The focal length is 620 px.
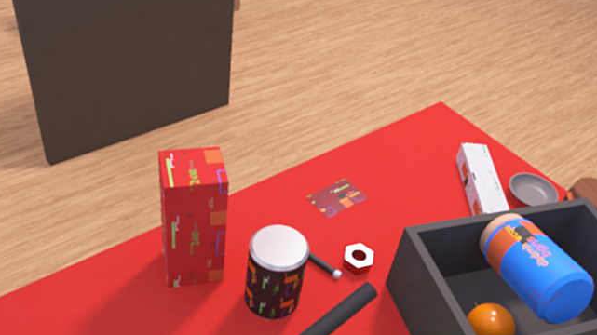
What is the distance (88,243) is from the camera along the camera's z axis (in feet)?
5.642

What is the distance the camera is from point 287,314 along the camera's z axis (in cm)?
80.1

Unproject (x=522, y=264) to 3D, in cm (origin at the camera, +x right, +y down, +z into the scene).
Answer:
(27.8, 12.0, 74.5)

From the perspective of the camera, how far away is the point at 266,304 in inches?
30.59

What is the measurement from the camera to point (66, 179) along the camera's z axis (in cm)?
189.4

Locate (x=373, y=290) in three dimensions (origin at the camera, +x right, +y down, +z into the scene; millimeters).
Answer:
(86, 143, 703)

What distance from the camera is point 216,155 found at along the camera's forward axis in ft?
2.461

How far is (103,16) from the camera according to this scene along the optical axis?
1.739 m

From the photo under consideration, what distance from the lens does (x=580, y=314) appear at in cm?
86.3

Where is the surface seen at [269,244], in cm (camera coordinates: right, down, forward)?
(-3.5, 9.4, 75.5)

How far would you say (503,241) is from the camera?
78.5 cm

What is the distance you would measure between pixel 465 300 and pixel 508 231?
133mm

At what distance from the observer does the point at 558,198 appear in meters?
1.056

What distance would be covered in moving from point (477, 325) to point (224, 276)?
13.48 inches
